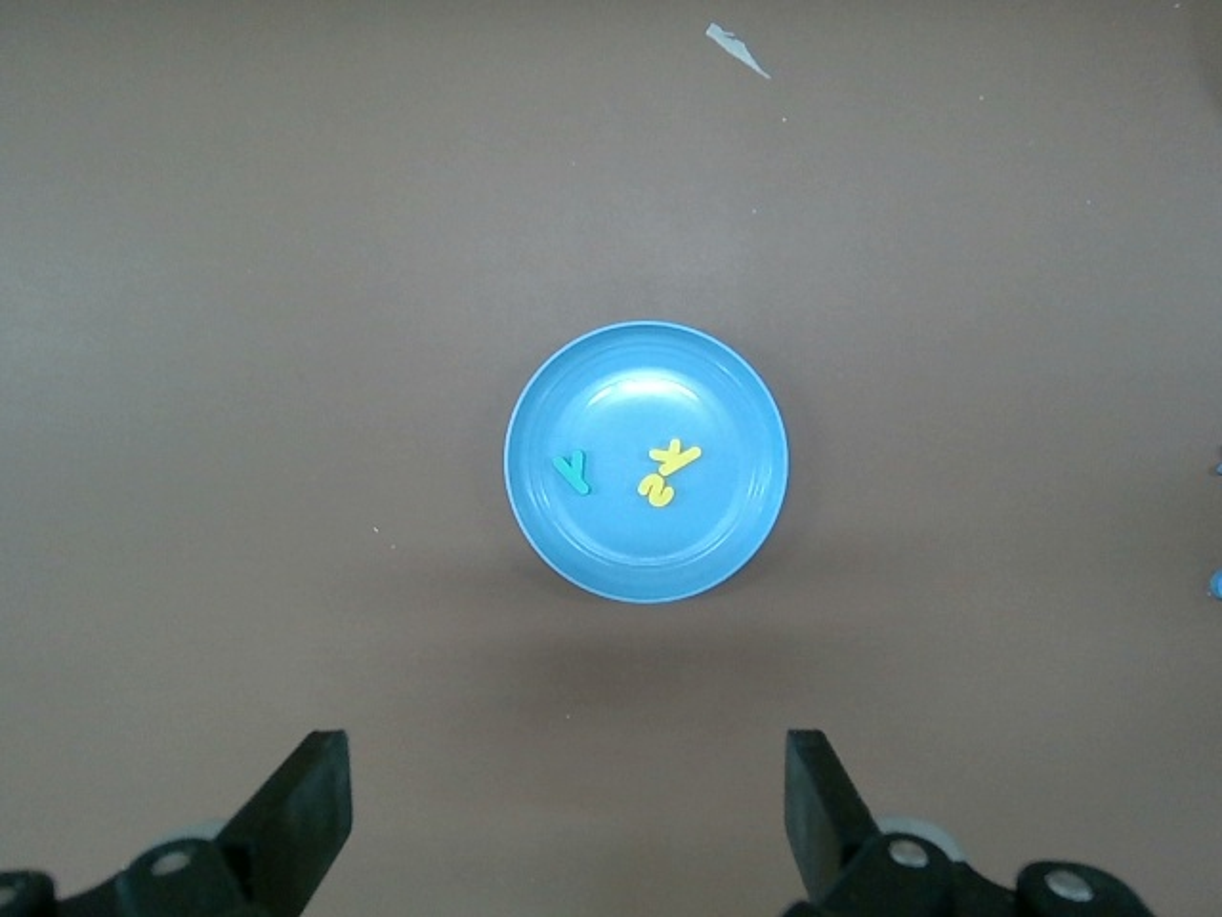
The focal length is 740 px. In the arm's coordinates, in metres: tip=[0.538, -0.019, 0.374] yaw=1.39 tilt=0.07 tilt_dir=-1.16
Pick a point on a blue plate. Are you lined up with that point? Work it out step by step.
Blue plate: pixel (646, 457)
Where the gripper would land: (633, 486)
Offset right in the image ≈ 0.009 m
Offset up in the image ≈ 0.021 m
Image right, in the arm's axes = (cos(yaw), sin(yaw)) = (cos(1.39), sin(1.39)) = (0.180, 0.984)
Image up, in the arm's axes = (-sin(yaw), cos(yaw)) = (-0.984, 0.180)
Move = offset right × image right + offset up × image up = 0.009 × (0.180, 0.984) + 0.021 × (-0.984, 0.180) = (-0.019, 0.013) m
New position = tip + move = (0.538, -0.019) + (-0.019, 0.013) = (0.519, -0.006) m
Distance to move = √((-0.019)² + 0.013²) = 0.023 m
Lined up (within 0.02 m)? 0.023 ≥ 0.02, so no
